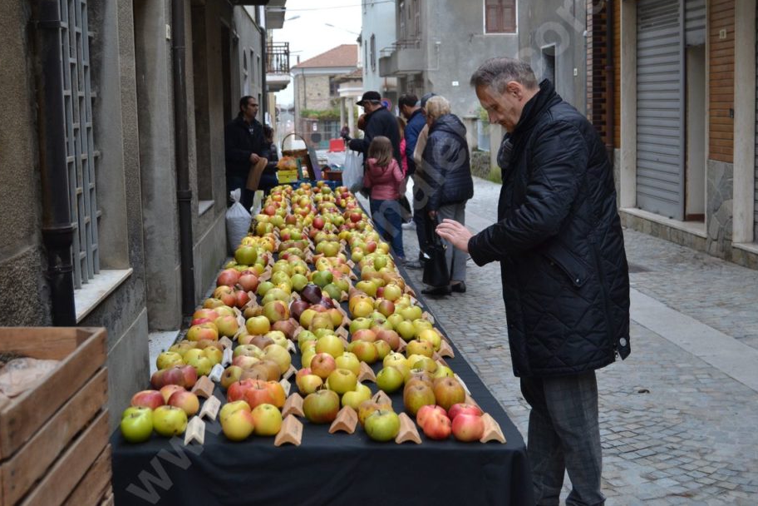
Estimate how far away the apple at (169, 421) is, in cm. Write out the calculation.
Opposite edges: (151, 421), (188, 421)
Real size ≈ 12.2 cm
Size in the image = 188 - 151 = 37 px
Focal length ≈ 1000 px
Depth = focal length · real size / size in the image = 1000 · 12.2 / 37 = 329.7 cm
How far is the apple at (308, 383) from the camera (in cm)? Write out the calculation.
Opposite edges: (295, 382), (323, 382)
Real size ≈ 10.8 cm
Size in the image = 323 - 295 = 28 px
Depth = focal length · real size / size in the image = 1000 · 10.8 / 28 = 385.7 cm
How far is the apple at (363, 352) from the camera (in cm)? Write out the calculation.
Opposite edges: (349, 350), (377, 350)
Real size ≈ 12.1 cm
Size in the image = 377 - 349 = 28 px
Depth = focal length · real size / size in the image = 1000 · 12.1 / 28 = 432.1 cm
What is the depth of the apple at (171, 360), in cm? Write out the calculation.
Opposite edges: (156, 363), (181, 356)
Real size ≈ 10.8 cm
Size in the image = √((181 - 156)² + (363 - 356)²) = 26 px
Depth = focal length · real size / size in the image = 1000 · 10.8 / 26 = 415.4 cm
